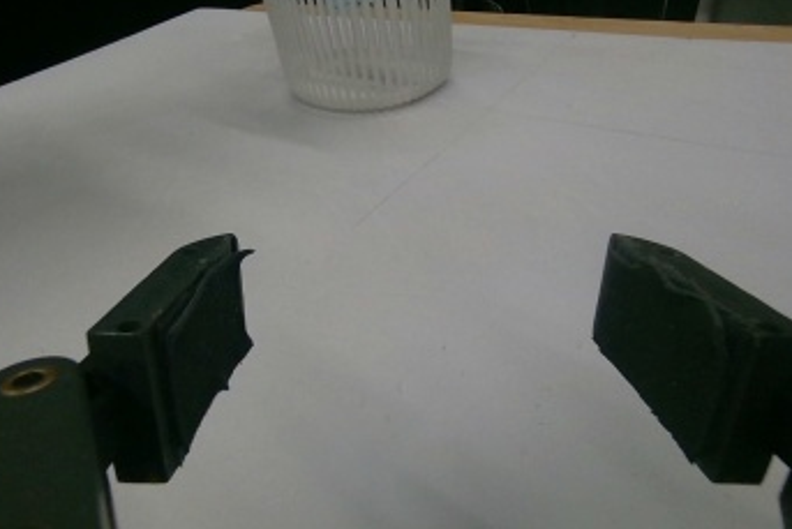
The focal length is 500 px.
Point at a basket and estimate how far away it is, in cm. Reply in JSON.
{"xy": [361, 26], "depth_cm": 29.3}
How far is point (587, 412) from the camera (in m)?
0.151
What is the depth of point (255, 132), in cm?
33.6
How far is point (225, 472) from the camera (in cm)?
15.3
